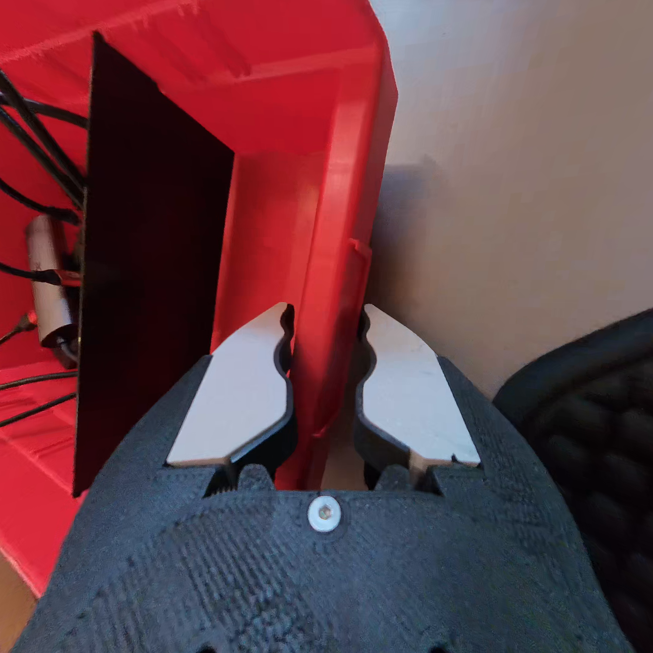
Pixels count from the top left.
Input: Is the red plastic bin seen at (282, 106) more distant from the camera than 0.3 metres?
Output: no
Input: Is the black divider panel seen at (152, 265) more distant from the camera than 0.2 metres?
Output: no
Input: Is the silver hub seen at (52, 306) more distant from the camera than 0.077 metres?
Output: yes
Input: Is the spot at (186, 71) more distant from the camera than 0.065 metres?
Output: yes
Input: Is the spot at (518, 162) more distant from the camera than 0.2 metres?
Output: no
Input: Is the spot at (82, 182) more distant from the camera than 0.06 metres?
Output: yes
